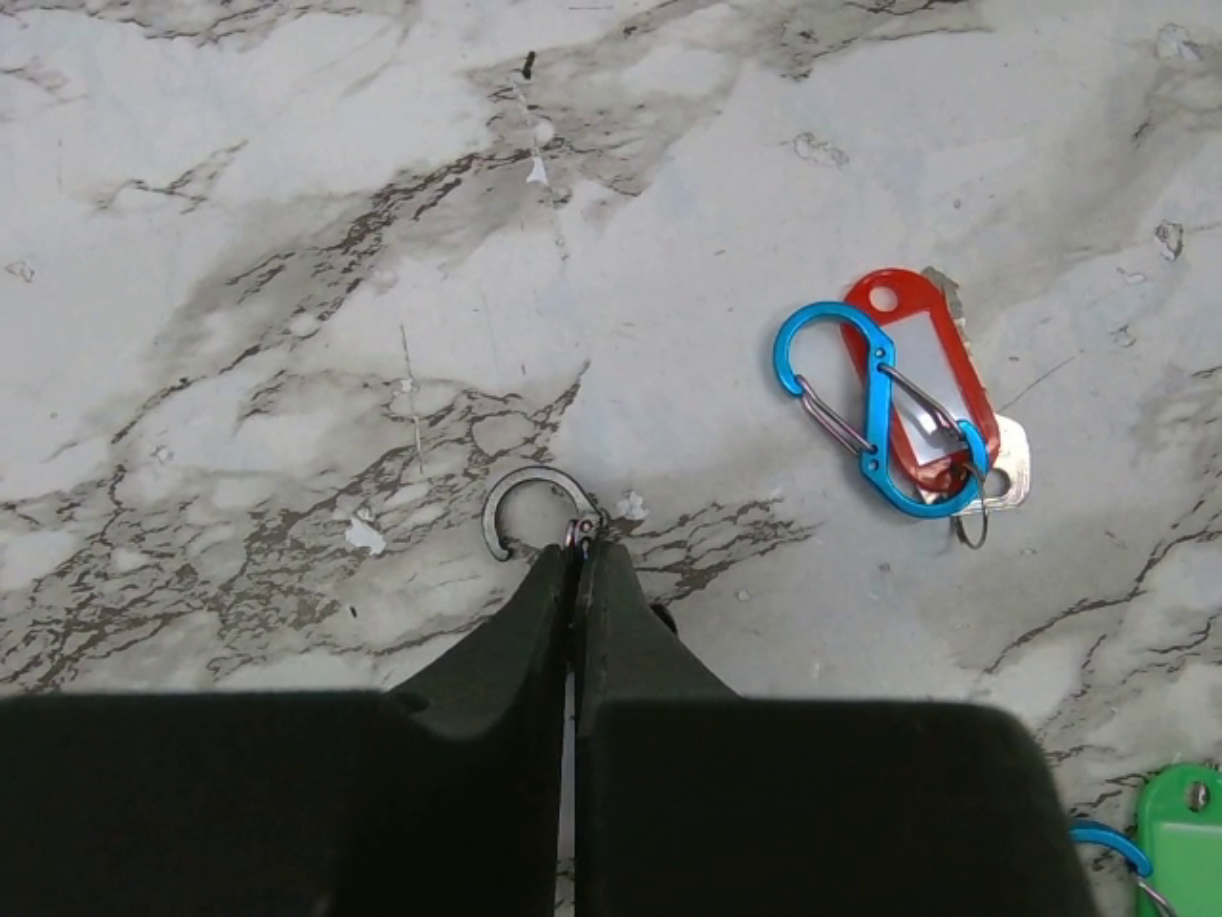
Measured along its longest side, the blue clip near column 871, row 447 is about 5.1 centimeters.
The blue clip near column 871, row 447 is approximately 1.9 centimeters in width.
Looking through the camera, the red key tag is about 15.7 centimeters away.
